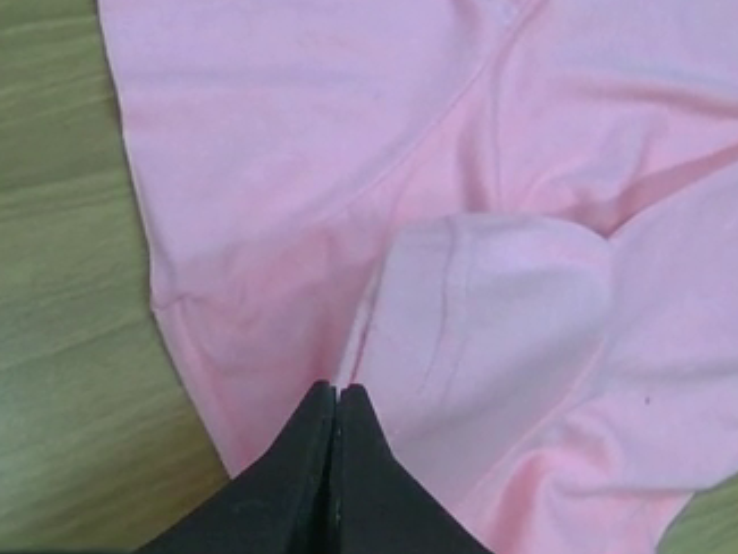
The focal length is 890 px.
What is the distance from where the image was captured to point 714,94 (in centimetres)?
42.3

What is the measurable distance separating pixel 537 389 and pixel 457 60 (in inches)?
5.61

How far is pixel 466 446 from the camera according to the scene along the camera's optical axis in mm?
313

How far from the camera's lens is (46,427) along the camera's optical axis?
0.290 metres

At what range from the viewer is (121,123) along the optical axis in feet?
1.048

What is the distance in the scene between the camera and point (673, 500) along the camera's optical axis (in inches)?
14.34

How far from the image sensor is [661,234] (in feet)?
1.296

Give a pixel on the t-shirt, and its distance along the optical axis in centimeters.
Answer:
[550,144], 38.3 centimeters

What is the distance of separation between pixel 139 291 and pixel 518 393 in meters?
0.139

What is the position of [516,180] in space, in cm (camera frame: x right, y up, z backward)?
(6.2, 4.0, -37.3)

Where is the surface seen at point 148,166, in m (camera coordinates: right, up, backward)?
(-0.079, 0.039, -0.318)

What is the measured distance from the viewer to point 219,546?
0.080 m

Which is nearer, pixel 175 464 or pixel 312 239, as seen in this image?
pixel 175 464

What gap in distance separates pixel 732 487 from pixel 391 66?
23.3 cm

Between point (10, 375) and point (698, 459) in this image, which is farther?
point (698, 459)

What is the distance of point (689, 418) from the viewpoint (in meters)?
0.374

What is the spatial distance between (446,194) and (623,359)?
102 millimetres

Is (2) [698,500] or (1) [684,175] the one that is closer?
(2) [698,500]
